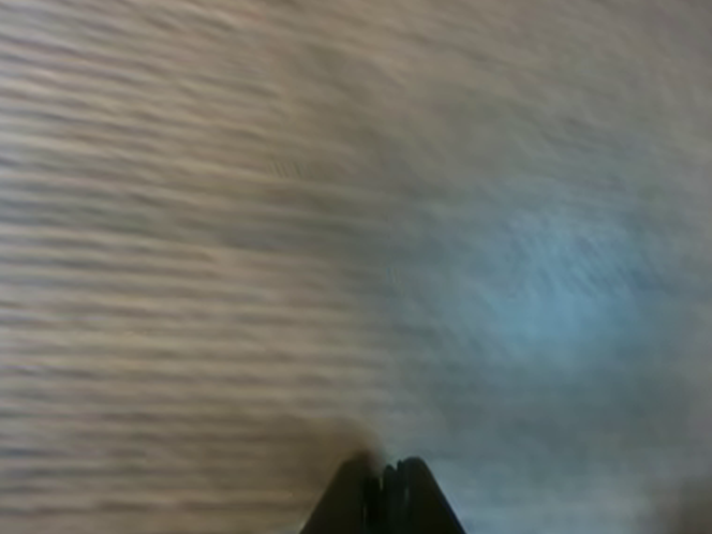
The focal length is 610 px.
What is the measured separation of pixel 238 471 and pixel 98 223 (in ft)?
0.139

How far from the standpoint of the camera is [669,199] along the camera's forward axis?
115 mm

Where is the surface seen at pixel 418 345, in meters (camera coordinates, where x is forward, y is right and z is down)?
(0.102, 0.011, 0.013)

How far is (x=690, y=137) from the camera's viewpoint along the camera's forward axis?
11.5 centimetres

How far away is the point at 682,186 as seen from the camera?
116mm

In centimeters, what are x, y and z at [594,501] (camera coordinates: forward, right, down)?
(11.8, 4.8, 4.7)

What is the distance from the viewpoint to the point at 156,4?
84 mm

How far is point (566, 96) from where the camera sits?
106mm

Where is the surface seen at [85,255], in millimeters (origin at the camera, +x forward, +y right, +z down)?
(85, -37, -1)

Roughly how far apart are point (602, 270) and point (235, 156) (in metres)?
0.070

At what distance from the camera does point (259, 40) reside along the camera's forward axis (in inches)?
3.49

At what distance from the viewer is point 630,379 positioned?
11.7 centimetres

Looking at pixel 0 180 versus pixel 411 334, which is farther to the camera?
pixel 411 334

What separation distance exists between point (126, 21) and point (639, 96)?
0.288ft

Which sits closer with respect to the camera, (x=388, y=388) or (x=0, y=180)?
(x=0, y=180)

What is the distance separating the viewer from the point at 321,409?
0.320 feet

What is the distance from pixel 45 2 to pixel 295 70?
3.3cm

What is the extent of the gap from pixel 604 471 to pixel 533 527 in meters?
0.018

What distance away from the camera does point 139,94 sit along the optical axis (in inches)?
3.32

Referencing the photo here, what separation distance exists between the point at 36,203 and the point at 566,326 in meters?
0.088
